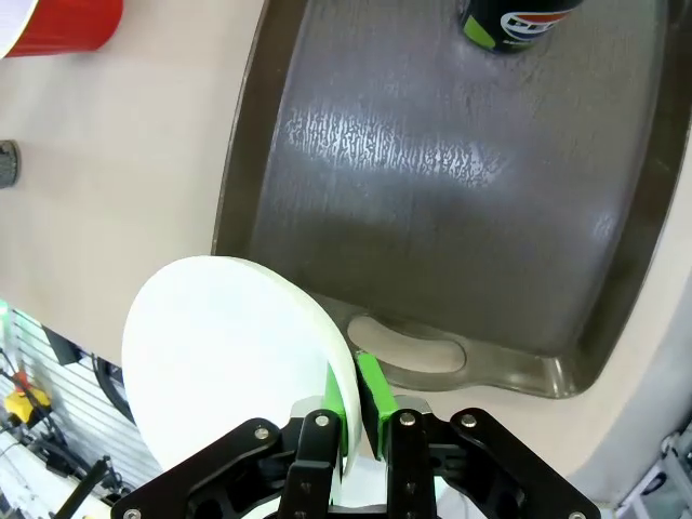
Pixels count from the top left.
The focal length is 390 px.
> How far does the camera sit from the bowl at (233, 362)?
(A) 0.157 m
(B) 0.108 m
(A)
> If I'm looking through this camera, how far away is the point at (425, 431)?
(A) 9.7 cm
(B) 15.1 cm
(A)
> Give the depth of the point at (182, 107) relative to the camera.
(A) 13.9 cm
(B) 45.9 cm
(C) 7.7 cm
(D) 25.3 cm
(D)
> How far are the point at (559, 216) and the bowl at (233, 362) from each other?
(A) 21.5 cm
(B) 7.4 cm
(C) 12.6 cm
(A)
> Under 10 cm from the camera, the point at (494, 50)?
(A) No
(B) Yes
(A)
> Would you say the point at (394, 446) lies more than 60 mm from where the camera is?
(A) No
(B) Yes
(B)
